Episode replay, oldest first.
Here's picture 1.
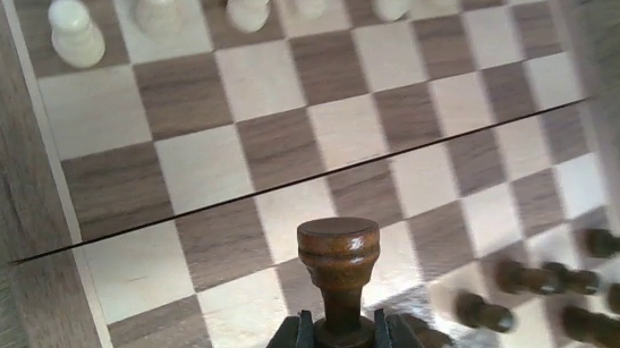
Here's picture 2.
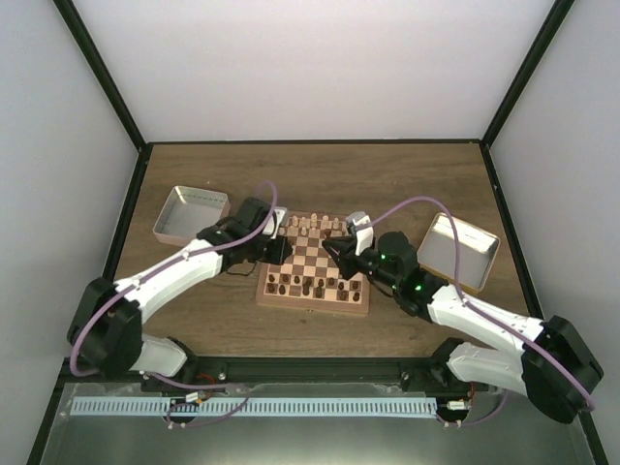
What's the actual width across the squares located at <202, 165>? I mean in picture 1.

Around 3 cm, I'd say.

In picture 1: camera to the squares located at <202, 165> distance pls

17 cm, roughly.

